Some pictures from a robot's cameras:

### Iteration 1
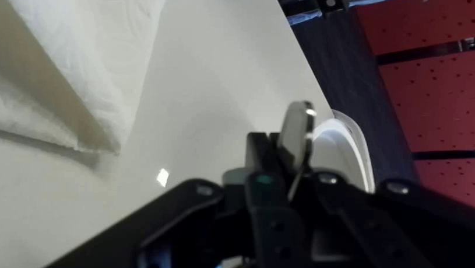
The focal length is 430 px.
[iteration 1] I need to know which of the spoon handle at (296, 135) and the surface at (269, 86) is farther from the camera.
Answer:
The surface at (269, 86).
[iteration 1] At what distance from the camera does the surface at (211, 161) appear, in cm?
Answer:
29 cm.

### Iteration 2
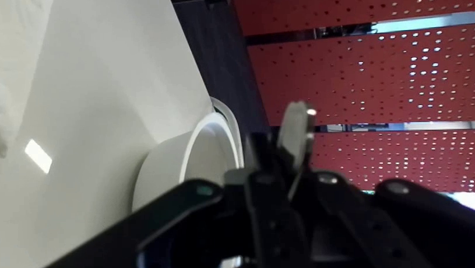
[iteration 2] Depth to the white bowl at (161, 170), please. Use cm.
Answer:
31 cm.
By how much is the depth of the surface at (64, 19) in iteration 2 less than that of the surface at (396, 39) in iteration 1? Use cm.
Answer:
355 cm.
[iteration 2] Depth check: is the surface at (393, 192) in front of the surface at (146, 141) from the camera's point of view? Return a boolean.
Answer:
True
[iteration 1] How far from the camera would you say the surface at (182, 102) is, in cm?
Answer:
27 cm.
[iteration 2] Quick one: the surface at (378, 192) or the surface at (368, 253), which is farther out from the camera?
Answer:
The surface at (378, 192).
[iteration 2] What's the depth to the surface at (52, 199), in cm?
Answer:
24 cm.
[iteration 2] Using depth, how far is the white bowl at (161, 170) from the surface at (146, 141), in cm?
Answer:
5 cm.
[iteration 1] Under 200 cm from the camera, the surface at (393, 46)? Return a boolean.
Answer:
False
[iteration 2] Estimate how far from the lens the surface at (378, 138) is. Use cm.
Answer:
477 cm.
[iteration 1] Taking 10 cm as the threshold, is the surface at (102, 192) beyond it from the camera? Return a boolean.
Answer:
True
